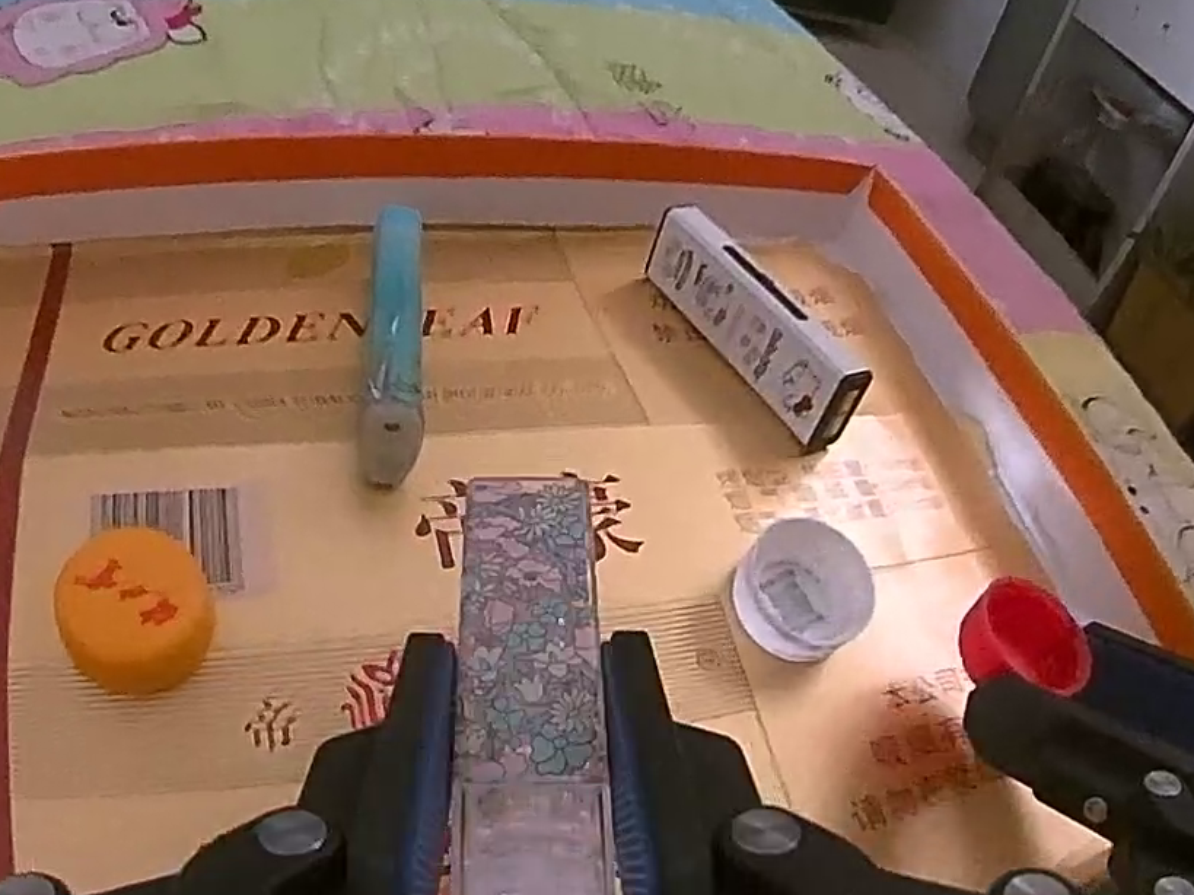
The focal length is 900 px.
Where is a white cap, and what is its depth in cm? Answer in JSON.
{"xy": [801, 591], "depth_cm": 18.4}
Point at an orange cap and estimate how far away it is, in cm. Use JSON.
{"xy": [134, 610], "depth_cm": 14.5}
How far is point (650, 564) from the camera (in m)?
0.190
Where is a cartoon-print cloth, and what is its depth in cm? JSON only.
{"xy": [283, 24], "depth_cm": 35.3}
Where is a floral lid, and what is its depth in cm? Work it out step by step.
Pixel: (529, 617)
Edges: (459, 629), (598, 629)
Apparent size = 598 - 459 = 139 px
Physical size: about 1.9 cm
Distance from the camera = focal length * physical size / apparent size = 900 * 1.9 / 139 = 12.3 cm
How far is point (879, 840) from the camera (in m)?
0.158
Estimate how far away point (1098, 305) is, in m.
1.180
